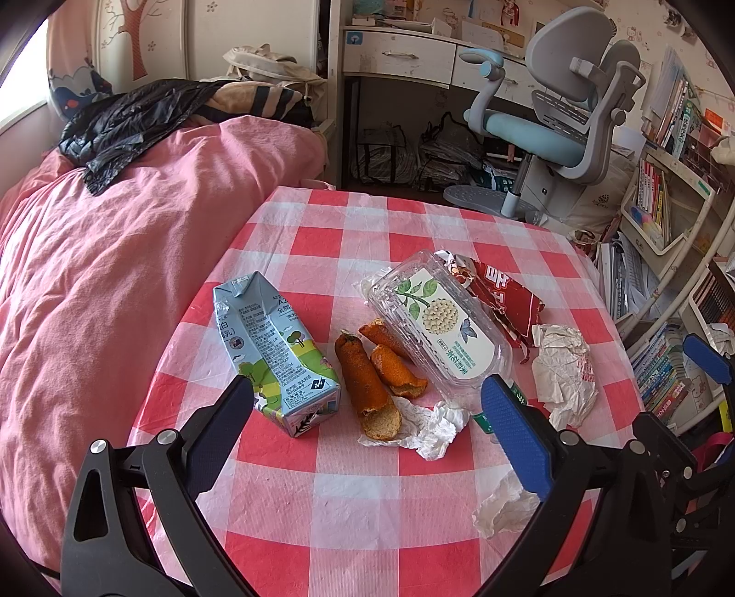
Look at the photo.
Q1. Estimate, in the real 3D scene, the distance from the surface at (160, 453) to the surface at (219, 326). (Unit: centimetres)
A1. 14.7 centimeters

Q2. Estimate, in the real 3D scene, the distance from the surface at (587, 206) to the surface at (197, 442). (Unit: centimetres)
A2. 108.1 centimeters

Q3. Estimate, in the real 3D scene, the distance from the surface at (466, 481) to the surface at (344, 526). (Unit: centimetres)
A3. 9.1 centimeters

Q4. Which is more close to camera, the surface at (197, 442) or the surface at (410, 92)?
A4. The surface at (197, 442)

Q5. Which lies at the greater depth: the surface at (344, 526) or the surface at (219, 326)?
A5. The surface at (219, 326)

